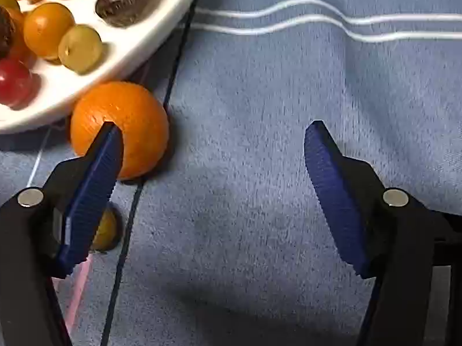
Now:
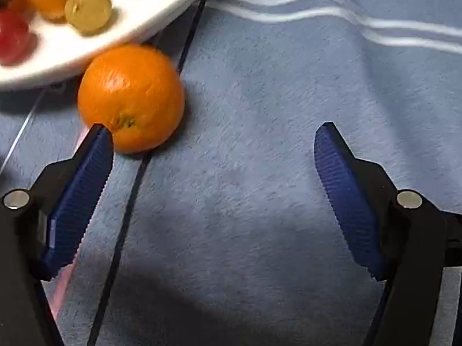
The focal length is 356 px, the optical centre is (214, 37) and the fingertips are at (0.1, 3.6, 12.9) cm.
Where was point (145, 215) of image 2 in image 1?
[143, 235]
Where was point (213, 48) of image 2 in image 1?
[198, 69]
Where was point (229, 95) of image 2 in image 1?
[215, 115]
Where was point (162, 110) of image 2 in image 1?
[143, 140]
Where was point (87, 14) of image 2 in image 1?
[79, 54]
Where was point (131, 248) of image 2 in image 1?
[131, 266]
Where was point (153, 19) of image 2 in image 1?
[135, 50]
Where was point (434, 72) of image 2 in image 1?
[423, 64]
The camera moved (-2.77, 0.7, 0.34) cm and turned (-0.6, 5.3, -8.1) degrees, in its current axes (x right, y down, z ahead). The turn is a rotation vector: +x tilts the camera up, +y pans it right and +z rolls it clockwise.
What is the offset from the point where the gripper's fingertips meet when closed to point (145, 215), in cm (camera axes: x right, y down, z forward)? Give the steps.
Match in image 1: (143, 235)
Lens distortion: too large to triangulate
Depth by eye: about 13.0 cm
Right of the camera: about -2.8 cm
Down from the camera: about 7.3 cm
Offset = (right, down, depth) - fingertips = (-2.8, 7.3, 13.0) - (0.1, 3.6, 12.9) = (-2.9, 3.7, 0.1) cm
Between the fingers? no
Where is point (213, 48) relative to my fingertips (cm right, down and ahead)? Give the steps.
Match in image 1: (198, 69)
Lens distortion: small
Without the rotation = (198, 69) rotated by (0.6, -5.3, 8.1) degrees = (161, 61)
Shift in x = 161 - 213 = -52 px
Pixels from centre = 161 - 214 = -53 px
Depth = (focal length * move right - pixels from centre * move ahead) / shift = (356 * (-2.77) - (-53) * 0.34) / (-52) = (-986.12 - (-18.02)) / (-52) = -968.1 / (-52) = 18.6 cm
Right of the camera = (x - centre x) * depth / focal length = (213 - 214) * 18.6 / 356 = -0.1 cm
Down from the camera = (y - centre y) * depth / focal length = (48 - 37) * 18.6 / 356 = 0.6 cm
Offset = (right, down, depth) - fingertips = (-0.1, 0.6, 18.6) - (0.1, 3.6, 12.9) = (-0.2, -3.0, 5.7) cm
Between the fingers? no
